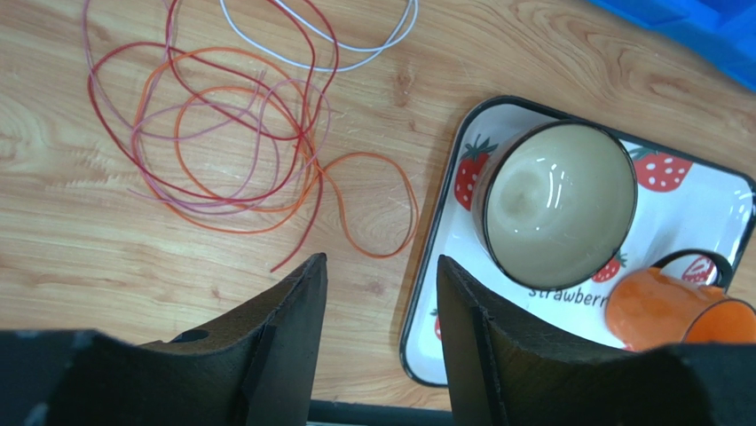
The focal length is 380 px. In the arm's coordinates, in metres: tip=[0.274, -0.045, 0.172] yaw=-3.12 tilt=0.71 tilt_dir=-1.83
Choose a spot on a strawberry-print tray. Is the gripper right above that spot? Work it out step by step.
Strawberry-print tray: at (694, 212)
Where the gripper would land: (334, 198)
Gap right in the image ≈ 0.372 m
Gap up in the image ≈ -0.023 m
Image right, in the arm's axes = (cos(yaw), sin(yaw)) = (cos(-3.12), sin(-3.12)) = (-1.000, -0.022)
Image up, in the arm's axes = (-sin(yaw), cos(yaw)) = (0.022, -1.000)
Move = gap right × image right + gap up × image up = 0.372 × (-1.000, -0.022) + (-0.023) × (0.022, -1.000) = (-0.373, 0.015) m
Goal = tip + move = (0.274, -0.045) + (-0.373, 0.015) = (-0.099, -0.030) m
Distance to move = √((-0.373)² + 0.015²) = 0.373 m
Lined up (within 0.02 m)? 0.373 ≥ 0.02, so no
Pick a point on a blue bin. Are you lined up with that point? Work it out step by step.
Blue bin: at (710, 24)
Where the gripper would land: (334, 198)
Gap right in the image ≈ 0.282 m
Gap up in the image ≈ 0.137 m
Image right, in the arm's axes = (cos(yaw), sin(yaw)) = (cos(-3.12), sin(-3.12)) = (-1.000, -0.022)
Image up, in the arm's axes = (-sin(yaw), cos(yaw)) = (0.022, -1.000)
Move = gap right × image right + gap up × image up = 0.282 × (-1.000, -0.022) + 0.137 × (0.022, -1.000) = (-0.279, -0.143) m
Goal = tip + move = (0.274, -0.045) + (-0.279, -0.143) = (-0.005, -0.188) m
Distance to move = √((-0.279)² + (-0.143)²) = 0.314 m
Lined up (within 0.02 m)? 0.314 ≥ 0.02, so no
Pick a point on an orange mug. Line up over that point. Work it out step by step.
Orange mug: at (665, 310)
Where the gripper would land: (334, 198)
Gap right in the image ≈ 0.285 m
Gap up in the image ≈ -0.099 m
Image right, in the arm's axes = (cos(yaw), sin(yaw)) = (cos(-3.12), sin(-3.12)) = (-1.000, -0.022)
Image up, in the arm's axes = (-sin(yaw), cos(yaw)) = (0.022, -1.000)
Move = gap right × image right + gap up × image up = 0.285 × (-1.000, -0.022) + (-0.099) × (0.022, -1.000) = (-0.287, 0.093) m
Goal = tip + move = (0.274, -0.045) + (-0.287, 0.093) = (-0.013, 0.048) m
Distance to move = √((-0.287)² + 0.093²) = 0.302 m
Already lined up (within 0.02 m)? 0.302 ≥ 0.02, so no
